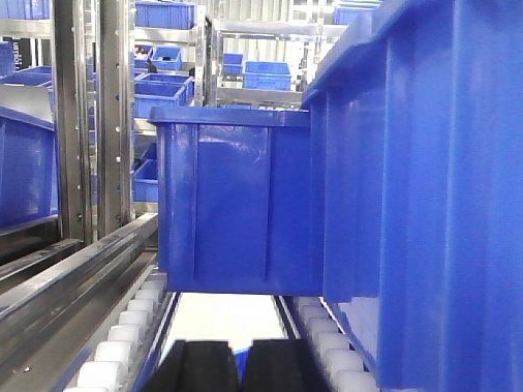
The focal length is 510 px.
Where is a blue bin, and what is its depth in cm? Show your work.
Location: (241, 185)
Opposite edges: (236, 110), (236, 292)
Apparent span = 292 − 110 = 182 px
True span ≈ 17.4 cm
Distance from the camera = focal length × true span ÷ apparent span = 510 × 17.4 ÷ 182 = 48.8 cm
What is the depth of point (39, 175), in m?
0.888
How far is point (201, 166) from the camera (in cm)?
48.5
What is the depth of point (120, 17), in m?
0.847
